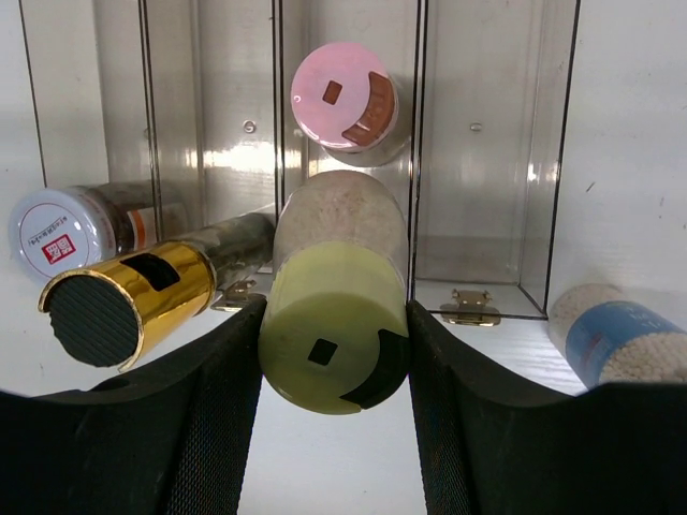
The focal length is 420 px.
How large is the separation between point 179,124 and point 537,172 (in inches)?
10.20

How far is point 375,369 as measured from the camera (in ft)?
0.41

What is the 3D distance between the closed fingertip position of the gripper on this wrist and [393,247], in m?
0.03

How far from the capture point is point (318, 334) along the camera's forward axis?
0.12 meters

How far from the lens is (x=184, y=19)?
0.30 m

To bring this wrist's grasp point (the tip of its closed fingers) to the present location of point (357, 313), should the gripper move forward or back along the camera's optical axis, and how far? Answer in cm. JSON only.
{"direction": "back", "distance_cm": 3.0}

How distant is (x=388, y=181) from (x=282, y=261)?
0.17 metres

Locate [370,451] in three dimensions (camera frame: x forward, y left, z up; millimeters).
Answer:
(346, -15, -162)

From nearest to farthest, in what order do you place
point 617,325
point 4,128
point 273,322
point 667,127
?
1. point 273,322
2. point 617,325
3. point 667,127
4. point 4,128

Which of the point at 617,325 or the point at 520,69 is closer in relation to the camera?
the point at 617,325

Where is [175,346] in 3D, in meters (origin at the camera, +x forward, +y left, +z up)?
(0.351, 0.148, -0.077)

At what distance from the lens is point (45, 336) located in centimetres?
36.7

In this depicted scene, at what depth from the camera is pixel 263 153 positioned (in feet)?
1.01

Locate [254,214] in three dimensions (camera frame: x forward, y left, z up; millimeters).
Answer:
(314, 73, 30)

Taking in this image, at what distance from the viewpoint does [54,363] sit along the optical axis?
0.37m

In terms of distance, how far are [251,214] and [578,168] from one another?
0.756 ft

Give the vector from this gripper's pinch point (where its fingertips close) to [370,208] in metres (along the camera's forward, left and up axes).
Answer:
(0.019, -0.013, 0.037)

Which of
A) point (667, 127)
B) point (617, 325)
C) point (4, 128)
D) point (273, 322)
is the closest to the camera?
point (273, 322)

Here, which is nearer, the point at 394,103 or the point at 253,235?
the point at 394,103

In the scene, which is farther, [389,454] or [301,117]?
[389,454]

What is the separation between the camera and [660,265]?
286 millimetres

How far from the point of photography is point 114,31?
0.30m

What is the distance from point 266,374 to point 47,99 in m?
0.33

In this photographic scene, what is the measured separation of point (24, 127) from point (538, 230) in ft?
1.31

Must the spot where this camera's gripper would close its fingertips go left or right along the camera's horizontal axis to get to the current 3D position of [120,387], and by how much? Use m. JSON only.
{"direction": "left", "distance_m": 0.035}

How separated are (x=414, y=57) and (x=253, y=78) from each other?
114 millimetres

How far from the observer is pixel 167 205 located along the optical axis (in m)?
0.30
